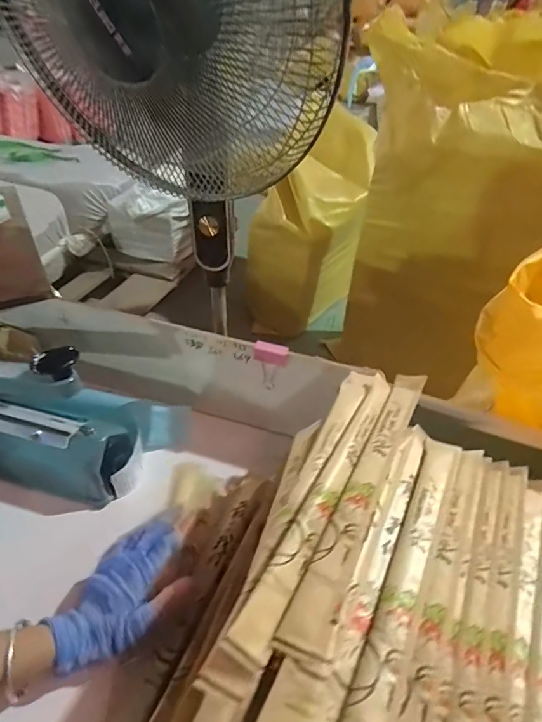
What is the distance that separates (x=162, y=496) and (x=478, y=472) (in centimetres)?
35.9

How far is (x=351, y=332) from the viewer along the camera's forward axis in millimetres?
1324

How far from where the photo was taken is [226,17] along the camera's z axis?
0.457m

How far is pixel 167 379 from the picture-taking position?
611 mm

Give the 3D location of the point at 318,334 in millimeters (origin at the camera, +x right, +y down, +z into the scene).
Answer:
(176, -99, 1616)

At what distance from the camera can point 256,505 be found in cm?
48.8

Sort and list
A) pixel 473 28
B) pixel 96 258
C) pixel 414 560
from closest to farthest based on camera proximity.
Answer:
1. pixel 414 560
2. pixel 473 28
3. pixel 96 258

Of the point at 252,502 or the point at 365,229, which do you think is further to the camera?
the point at 365,229

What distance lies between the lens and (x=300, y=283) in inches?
57.11

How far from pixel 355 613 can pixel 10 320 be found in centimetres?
60.9

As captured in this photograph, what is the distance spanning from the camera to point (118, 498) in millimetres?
529

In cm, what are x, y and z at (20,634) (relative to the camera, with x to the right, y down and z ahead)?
(-21.0, 23.0, 36.9)

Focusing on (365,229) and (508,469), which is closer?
(508,469)

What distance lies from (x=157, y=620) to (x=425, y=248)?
1.015 m

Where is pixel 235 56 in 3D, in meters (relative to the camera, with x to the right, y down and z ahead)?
(-0.034, -0.298, 0.429)

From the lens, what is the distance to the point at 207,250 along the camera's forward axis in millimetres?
694

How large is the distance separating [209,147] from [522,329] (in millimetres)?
439

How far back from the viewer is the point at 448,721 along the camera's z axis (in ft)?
0.822

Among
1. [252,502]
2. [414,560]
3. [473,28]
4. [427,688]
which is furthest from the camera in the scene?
[473,28]

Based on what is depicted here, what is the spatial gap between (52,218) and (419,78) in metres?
1.138

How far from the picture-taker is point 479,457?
0.388 m

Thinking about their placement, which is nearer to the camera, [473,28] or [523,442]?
[523,442]

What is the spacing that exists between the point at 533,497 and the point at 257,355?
320 mm
